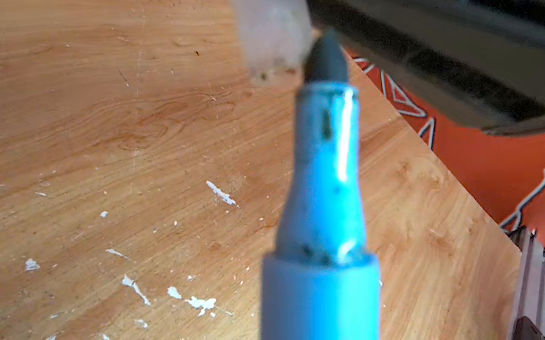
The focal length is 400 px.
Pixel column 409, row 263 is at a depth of 16.1 in.
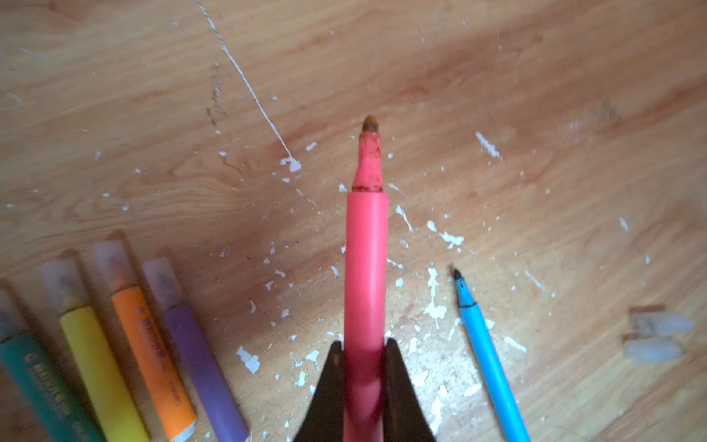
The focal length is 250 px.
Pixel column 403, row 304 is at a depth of 7.6 in.
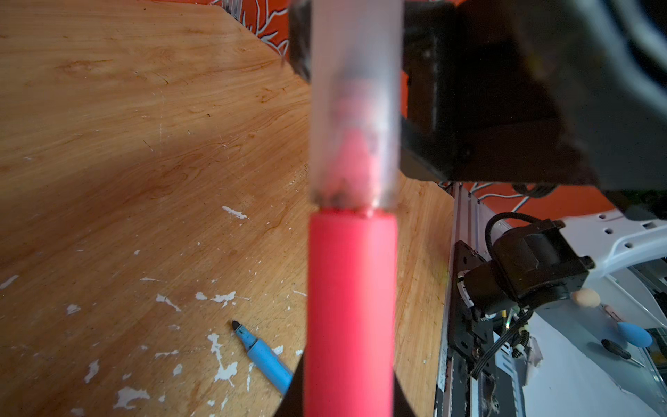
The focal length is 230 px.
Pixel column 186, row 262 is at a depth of 8.6 in.
